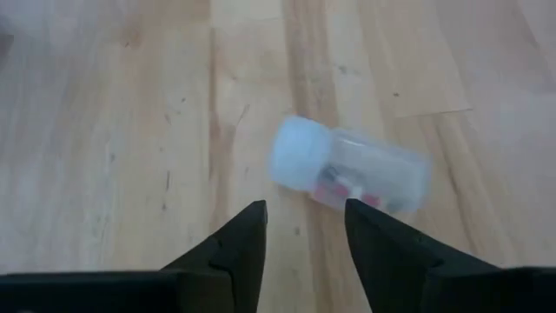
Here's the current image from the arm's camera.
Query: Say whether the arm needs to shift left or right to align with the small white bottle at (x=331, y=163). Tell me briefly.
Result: Hmm, right.
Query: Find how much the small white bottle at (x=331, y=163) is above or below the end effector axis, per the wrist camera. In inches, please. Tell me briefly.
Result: Roughly 0.3 inches up.
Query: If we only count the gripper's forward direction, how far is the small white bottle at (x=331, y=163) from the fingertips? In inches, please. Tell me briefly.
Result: 1.1 inches ahead.
